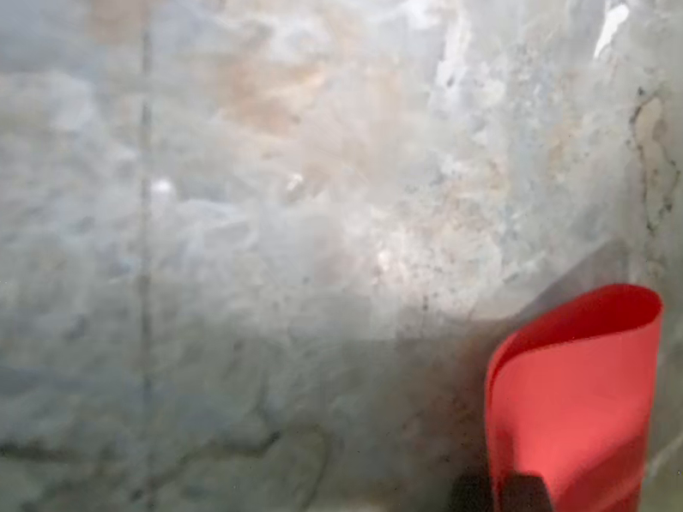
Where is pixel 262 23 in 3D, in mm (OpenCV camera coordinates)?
(-8, -25, 67)

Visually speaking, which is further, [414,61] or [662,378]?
[662,378]

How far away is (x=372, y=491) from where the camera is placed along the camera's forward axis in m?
0.092

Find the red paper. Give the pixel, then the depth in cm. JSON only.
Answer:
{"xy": [573, 382], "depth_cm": 10.3}

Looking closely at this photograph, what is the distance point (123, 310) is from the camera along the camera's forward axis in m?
0.070

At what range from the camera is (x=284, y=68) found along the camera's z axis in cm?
6.9

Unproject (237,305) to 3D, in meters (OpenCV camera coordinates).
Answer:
(-0.011, 0.005, 0.075)

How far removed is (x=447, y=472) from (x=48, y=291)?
2.49 inches

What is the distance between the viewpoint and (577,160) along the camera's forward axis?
95 millimetres

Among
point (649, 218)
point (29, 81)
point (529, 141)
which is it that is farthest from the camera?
point (649, 218)

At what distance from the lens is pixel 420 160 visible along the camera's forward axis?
0.264 feet

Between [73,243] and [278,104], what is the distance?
0.94 inches

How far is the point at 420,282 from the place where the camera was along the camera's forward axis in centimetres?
8.6

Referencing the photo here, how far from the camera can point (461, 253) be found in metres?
0.088

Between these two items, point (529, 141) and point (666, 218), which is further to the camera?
point (666, 218)

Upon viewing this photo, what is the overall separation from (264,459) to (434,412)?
0.027 m

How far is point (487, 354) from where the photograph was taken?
0.315 feet
